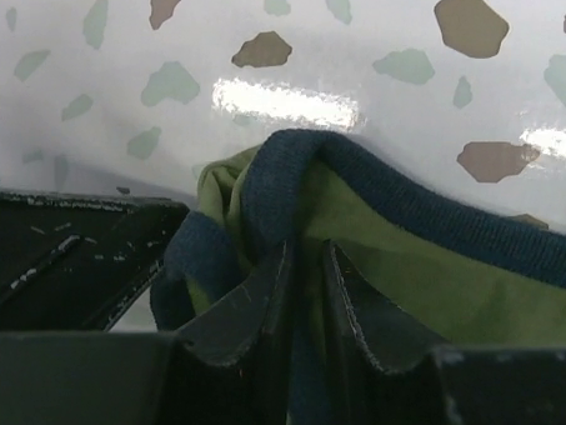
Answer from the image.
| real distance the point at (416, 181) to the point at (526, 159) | 3.0 cm |
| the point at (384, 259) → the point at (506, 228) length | 3.6 cm |
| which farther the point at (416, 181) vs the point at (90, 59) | the point at (90, 59) |
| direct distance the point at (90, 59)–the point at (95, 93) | 1.2 cm |
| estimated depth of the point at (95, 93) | 17.4 cm |
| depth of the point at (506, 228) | 13.1 cm |
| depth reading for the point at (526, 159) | 13.1 cm |
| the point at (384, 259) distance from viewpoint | 14.5 cm |
